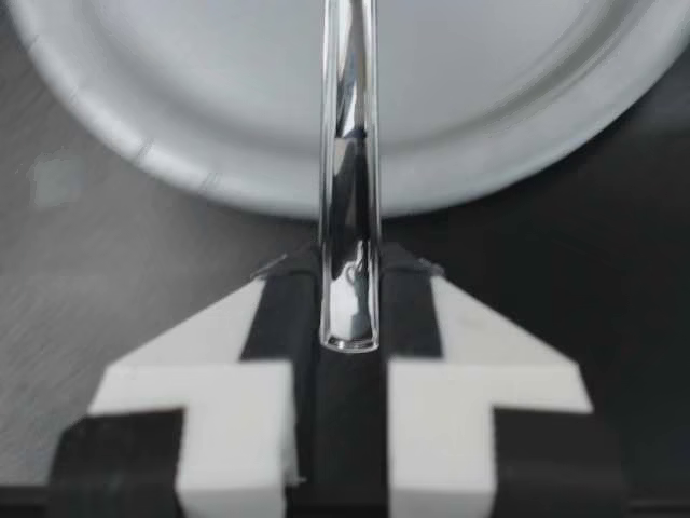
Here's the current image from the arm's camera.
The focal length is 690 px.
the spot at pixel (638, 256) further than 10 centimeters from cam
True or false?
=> true
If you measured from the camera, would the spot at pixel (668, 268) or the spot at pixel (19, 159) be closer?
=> the spot at pixel (668, 268)
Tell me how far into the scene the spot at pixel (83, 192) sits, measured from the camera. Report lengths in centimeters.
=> 24.8 centimeters
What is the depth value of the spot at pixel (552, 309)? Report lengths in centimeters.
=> 22.1 centimeters
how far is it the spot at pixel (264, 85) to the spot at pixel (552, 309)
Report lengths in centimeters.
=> 12.2 centimeters
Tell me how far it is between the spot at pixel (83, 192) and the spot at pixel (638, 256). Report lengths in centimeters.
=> 19.2 centimeters
